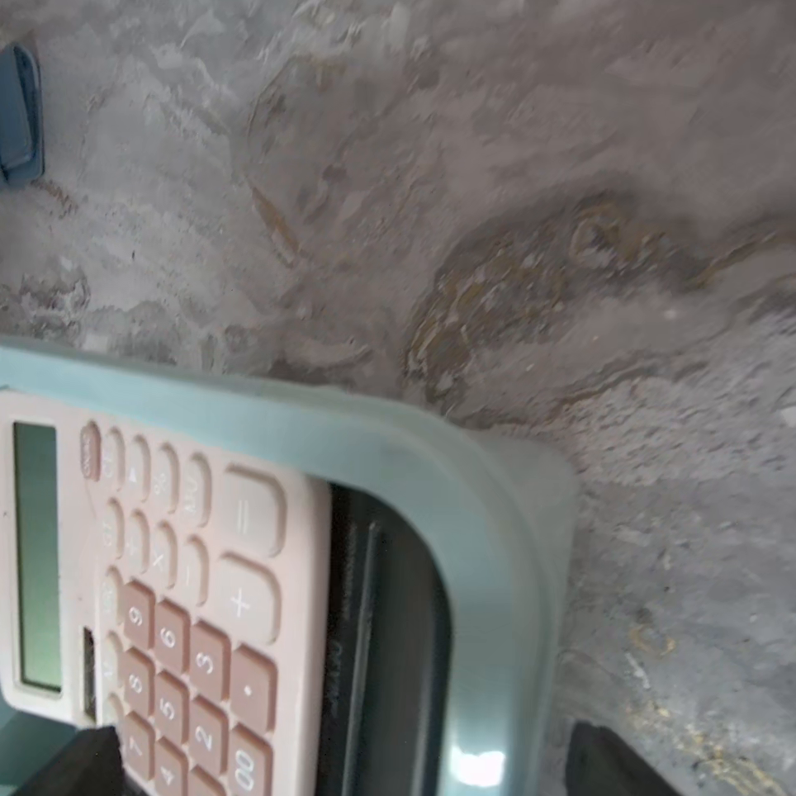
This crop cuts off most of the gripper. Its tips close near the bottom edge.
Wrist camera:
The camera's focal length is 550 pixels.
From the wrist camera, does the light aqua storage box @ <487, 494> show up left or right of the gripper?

Right.

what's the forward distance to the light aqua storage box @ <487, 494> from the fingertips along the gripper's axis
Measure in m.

Approximately 0.008 m.

